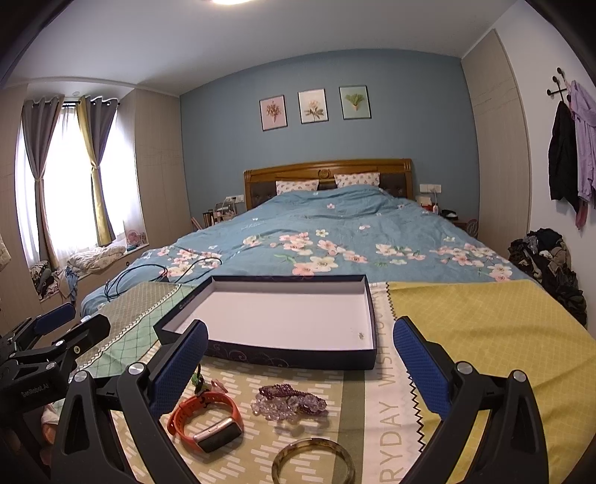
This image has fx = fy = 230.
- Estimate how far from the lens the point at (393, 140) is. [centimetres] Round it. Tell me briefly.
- The z-distance from the camera to the point at (393, 140) is 200 cm.
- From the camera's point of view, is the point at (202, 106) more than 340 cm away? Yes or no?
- No.
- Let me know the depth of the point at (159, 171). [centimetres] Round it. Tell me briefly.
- In camera coordinates, the point at (159, 171) has a depth of 224 cm.
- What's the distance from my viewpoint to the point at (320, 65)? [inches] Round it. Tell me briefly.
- From where the picture was taken, the point at (320, 65) is about 73 in away.
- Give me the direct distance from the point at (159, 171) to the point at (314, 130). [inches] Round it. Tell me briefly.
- The distance of the point at (159, 171) from the point at (314, 130) is about 74 in.
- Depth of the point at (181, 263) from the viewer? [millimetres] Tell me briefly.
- From the lens, the point at (181, 263) is about 946 mm away.
